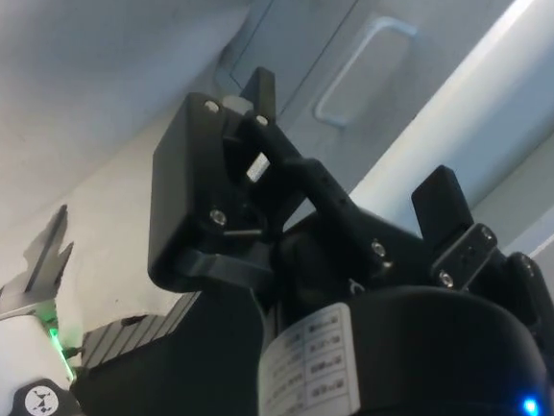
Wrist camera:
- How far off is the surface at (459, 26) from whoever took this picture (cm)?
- 28.5 centimetres
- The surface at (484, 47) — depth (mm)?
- 282 millimetres
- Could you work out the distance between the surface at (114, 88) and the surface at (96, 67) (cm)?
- 3.2 centimetres
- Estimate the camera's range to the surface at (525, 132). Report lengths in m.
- 0.459 metres
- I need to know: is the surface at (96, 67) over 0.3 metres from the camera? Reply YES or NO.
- YES
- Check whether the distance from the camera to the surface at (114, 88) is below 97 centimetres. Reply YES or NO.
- YES
